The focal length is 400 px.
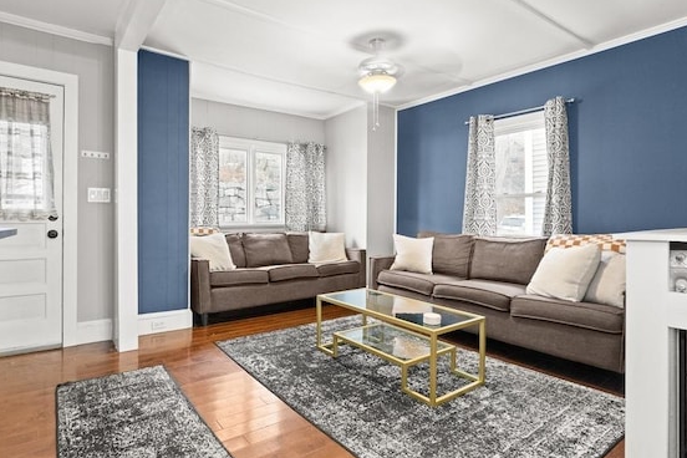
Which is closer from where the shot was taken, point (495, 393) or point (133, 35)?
point (495, 393)

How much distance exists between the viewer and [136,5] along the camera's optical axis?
2.53m

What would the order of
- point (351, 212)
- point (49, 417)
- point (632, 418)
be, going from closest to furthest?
point (632, 418) < point (49, 417) < point (351, 212)

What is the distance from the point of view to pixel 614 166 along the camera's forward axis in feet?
11.4

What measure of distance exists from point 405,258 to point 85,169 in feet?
10.3

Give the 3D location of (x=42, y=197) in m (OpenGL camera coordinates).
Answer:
(-2.38, 0.25, -3.03)

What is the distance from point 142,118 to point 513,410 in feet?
11.6

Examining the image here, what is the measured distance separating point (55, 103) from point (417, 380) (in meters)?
3.42

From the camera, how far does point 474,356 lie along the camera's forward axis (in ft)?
9.84

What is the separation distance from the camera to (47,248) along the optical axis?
3.04m

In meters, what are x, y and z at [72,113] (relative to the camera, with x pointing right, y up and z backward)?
(-2.19, 0.93, -3.10)

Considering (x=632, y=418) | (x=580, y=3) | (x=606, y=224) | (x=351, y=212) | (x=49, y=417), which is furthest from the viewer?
(x=351, y=212)

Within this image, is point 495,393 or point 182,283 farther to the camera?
point 182,283

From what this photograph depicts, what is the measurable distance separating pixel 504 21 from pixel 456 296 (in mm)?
2203

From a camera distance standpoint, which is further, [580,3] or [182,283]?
[182,283]

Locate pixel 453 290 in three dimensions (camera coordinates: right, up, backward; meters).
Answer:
(0.94, -0.53, -3.47)

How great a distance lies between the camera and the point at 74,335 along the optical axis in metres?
3.13

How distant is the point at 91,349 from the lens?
3.05 metres

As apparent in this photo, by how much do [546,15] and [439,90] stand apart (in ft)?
5.80

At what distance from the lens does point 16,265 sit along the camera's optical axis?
9.58 feet

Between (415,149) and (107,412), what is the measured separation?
4.32m

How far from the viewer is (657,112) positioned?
3.21 m

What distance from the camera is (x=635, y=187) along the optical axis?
335 centimetres
